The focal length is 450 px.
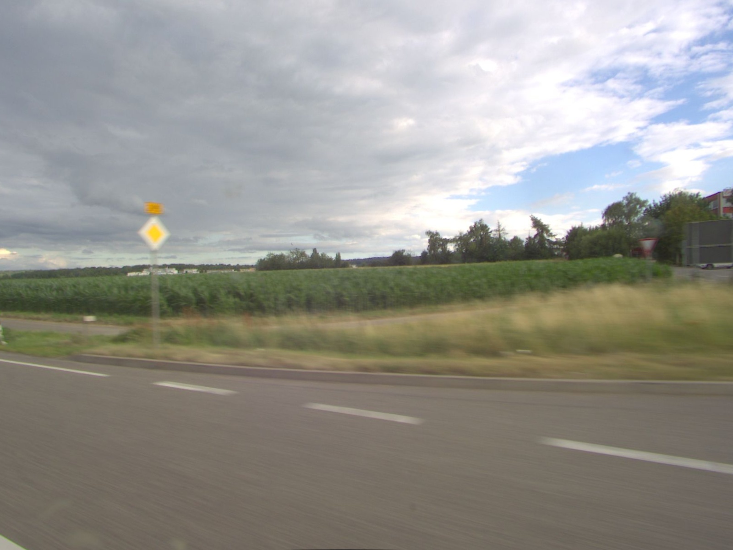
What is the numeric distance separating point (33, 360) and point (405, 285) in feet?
61.1

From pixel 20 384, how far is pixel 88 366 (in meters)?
1.62

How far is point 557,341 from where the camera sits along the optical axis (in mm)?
9309

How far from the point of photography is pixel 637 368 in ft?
23.8

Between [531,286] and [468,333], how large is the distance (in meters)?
20.5

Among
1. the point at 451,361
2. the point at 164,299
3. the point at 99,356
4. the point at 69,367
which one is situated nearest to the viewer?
the point at 451,361

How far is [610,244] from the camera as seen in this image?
6875 centimetres

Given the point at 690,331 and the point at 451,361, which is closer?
the point at 451,361

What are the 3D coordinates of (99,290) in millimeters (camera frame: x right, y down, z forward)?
(-14616, 825, 23814)

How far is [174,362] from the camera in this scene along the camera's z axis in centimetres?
823

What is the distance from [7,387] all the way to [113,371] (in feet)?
5.59

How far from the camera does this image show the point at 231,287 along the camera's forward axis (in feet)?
74.7

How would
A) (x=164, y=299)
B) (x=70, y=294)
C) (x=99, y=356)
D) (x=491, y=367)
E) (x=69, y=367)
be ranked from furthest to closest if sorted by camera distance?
1. (x=70, y=294)
2. (x=164, y=299)
3. (x=99, y=356)
4. (x=69, y=367)
5. (x=491, y=367)

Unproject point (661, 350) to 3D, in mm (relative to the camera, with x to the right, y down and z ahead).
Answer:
(5547, 1372, 8794)

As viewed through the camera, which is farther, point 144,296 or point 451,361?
point 144,296

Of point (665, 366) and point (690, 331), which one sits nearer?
point (665, 366)

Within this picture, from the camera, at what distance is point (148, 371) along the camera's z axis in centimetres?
816

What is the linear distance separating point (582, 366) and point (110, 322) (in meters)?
21.6

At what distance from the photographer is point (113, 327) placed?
804 inches

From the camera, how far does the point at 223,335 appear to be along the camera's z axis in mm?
12725

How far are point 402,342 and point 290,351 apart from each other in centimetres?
296

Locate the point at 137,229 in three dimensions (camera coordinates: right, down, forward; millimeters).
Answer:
(-5107, -969, 9782)

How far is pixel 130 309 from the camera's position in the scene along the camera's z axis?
22.8 m
